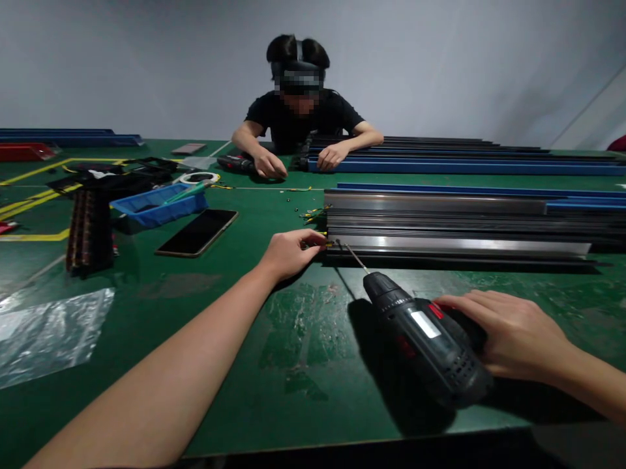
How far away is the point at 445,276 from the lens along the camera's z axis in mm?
337

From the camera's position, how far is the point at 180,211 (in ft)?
1.600

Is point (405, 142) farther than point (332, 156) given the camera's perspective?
Yes

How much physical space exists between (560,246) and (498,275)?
0.535 feet

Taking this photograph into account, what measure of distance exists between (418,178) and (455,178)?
134mm

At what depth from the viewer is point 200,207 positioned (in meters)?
0.521

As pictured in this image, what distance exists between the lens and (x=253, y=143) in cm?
69.2

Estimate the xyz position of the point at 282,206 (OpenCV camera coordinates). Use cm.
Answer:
(-7.4, -9.1, 52.7)

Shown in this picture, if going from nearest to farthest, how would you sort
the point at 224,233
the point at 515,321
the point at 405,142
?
the point at 515,321, the point at 224,233, the point at 405,142

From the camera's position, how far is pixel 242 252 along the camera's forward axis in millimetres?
395

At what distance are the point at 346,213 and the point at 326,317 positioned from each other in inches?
10.78

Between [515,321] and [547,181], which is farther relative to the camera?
[547,181]

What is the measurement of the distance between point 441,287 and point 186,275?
407 millimetres

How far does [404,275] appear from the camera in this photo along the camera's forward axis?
34.1cm

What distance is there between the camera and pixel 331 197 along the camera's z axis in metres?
0.464

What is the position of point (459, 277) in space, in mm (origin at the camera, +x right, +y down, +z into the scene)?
(249, 96, 332)

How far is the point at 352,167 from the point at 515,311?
644 millimetres

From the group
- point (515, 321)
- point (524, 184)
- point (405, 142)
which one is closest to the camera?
point (515, 321)

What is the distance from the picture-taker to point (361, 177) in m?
0.688

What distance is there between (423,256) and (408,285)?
0.257 feet

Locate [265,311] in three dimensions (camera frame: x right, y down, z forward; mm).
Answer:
(-64, 141, 302)

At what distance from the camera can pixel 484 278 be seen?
326 mm
